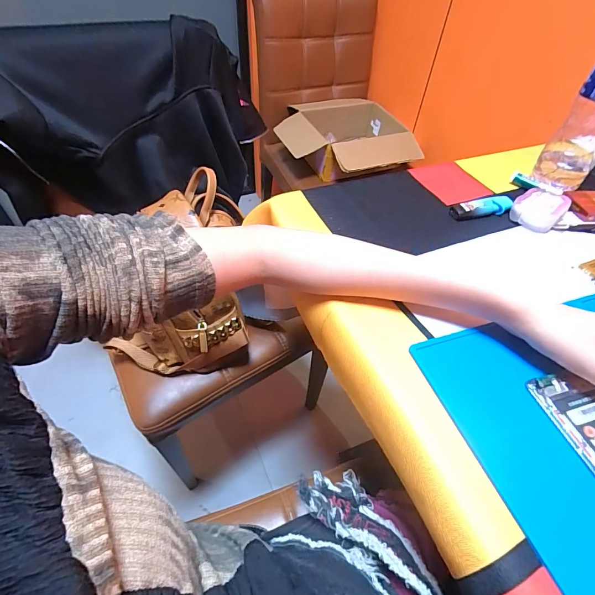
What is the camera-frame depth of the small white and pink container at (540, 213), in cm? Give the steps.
Edge pixels: (516, 198), (560, 218)
Physical size parallel to the image plane ≈ 6.2 cm
Size in pixels = sqrt((560 - 516)^2 + (218 - 198)^2) = 48 px
Focal length ≈ 350 px
Distance = focal length * physical size / size in pixels = 350 * 6.2 / 48 = 45.2 cm
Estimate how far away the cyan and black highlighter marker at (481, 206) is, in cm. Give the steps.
Edge pixels: (450, 212), (512, 203)
Physical size parallel to the image plane ≈ 8.2 cm
Size in pixels = sqrt((512 - 450)^2 + (212 - 203)^2) = 63 px
Distance = focal length * physical size / size in pixels = 350 * 8.2 / 63 = 45.6 cm
